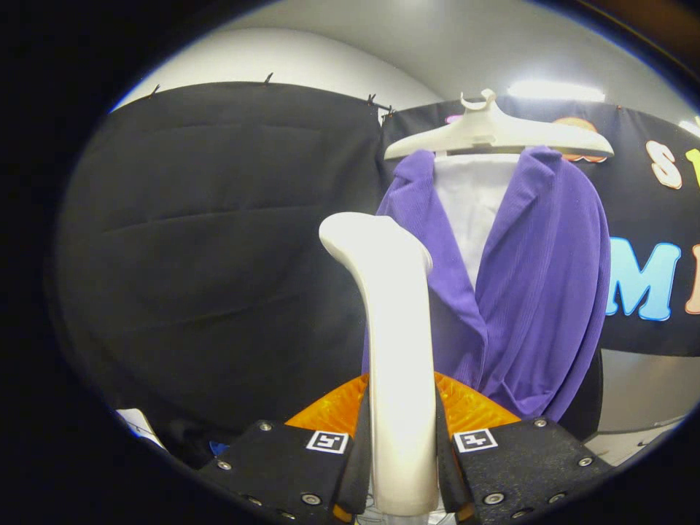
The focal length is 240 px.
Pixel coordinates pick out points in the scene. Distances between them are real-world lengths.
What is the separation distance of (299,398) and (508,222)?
106.1 centimetres

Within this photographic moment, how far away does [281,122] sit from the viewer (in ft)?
2.602

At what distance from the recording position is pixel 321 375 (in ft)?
3.034

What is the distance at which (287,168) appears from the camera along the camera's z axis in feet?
2.765

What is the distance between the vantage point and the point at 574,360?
17.7cm

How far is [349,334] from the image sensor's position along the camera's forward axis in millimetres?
974

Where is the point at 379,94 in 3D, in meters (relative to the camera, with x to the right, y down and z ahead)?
(0.159, -1.883, 1.770)

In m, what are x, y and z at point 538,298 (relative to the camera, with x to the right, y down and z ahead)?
(0.204, 0.045, 0.200)

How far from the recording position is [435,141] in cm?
33.1

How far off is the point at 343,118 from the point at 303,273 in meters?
0.857

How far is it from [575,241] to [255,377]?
1.022m

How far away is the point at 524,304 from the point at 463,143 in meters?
0.281

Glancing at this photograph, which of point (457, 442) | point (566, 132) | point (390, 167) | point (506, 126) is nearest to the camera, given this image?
point (457, 442)

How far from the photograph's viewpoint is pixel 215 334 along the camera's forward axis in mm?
706

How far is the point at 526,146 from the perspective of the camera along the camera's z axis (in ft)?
0.710

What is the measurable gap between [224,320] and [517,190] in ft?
2.856

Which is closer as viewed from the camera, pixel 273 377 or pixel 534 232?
pixel 534 232

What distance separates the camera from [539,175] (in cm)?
18.6

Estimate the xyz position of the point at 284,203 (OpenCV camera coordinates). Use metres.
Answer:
(-0.253, -0.250, 0.847)

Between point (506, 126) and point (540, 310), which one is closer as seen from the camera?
point (540, 310)

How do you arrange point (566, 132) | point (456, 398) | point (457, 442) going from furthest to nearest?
point (566, 132)
point (456, 398)
point (457, 442)

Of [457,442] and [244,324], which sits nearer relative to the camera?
[457,442]

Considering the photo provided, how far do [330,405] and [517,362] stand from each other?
0.848 ft
